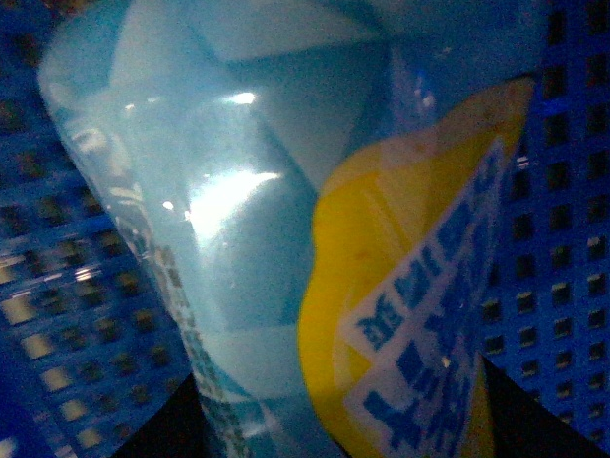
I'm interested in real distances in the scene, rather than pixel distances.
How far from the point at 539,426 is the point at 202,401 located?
57 millimetres

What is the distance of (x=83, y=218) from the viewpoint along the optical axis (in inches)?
4.35

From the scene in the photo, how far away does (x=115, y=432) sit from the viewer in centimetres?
13.4

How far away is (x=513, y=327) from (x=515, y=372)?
0.020 m

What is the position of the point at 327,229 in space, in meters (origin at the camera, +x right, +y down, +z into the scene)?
(0.003, 0.000, 0.061)

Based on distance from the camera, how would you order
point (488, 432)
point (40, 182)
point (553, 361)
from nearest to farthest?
point (488, 432) < point (40, 182) < point (553, 361)

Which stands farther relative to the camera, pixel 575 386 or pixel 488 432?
pixel 575 386

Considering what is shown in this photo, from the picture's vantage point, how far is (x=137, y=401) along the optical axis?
0.130 m

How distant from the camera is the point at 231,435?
0.063 meters

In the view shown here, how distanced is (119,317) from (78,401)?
3.6 centimetres

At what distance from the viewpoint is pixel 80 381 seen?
128mm

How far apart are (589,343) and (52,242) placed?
18.5 cm

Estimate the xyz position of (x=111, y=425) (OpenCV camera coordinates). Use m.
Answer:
(-0.066, 0.067, 0.133)

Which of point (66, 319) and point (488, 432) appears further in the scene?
point (66, 319)

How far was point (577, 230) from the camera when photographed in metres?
0.128

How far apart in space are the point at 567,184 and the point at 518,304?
0.043 meters

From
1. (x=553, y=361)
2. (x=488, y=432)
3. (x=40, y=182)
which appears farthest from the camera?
(x=553, y=361)

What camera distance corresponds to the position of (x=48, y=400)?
12.9 centimetres

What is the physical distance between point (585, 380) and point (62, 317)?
0.187m

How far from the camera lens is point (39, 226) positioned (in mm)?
110

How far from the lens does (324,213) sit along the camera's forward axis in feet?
0.200

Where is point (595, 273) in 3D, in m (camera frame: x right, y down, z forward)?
(0.100, 0.015, 0.134)

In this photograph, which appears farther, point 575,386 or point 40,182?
point 575,386
